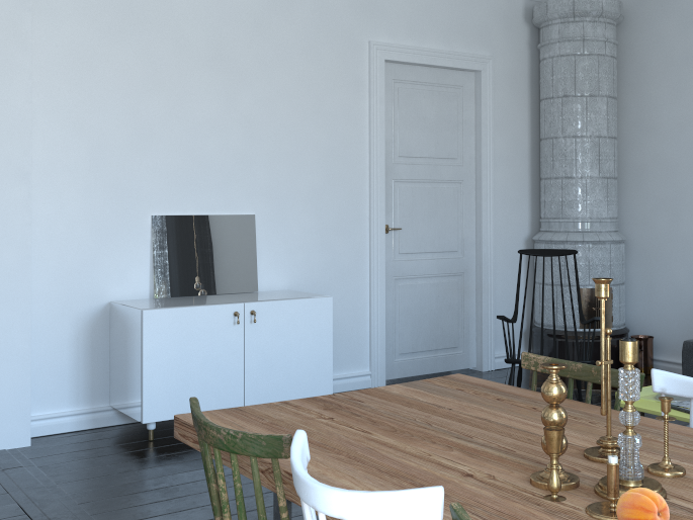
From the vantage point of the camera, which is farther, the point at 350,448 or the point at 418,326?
the point at 418,326

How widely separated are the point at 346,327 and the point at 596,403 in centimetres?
176

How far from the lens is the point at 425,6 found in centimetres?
654

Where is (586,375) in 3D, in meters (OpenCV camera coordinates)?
(0.72, 0.34, 2.65)

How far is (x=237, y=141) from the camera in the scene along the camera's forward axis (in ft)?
19.0

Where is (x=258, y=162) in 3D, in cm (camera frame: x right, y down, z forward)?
(-58, -64, 587)

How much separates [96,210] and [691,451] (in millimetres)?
4036

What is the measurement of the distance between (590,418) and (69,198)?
3707mm

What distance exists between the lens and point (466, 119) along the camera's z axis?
6.87 metres

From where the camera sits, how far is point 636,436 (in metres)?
1.77

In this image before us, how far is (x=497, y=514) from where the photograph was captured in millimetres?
1677

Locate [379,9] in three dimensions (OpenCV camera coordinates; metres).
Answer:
(0.24, -1.81, 6.32)

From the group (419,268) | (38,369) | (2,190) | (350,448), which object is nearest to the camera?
(350,448)

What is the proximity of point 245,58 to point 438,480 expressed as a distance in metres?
4.35

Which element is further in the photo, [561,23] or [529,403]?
[561,23]

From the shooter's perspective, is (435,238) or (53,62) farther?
(435,238)

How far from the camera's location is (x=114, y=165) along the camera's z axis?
17.6 feet

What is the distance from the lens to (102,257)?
17.6 feet

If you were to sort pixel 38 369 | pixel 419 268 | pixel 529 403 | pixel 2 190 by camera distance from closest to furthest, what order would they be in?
pixel 529 403 < pixel 2 190 < pixel 38 369 < pixel 419 268

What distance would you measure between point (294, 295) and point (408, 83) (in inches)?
137

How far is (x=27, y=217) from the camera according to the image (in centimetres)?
493

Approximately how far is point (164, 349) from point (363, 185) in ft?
6.58

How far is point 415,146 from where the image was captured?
6.61 metres
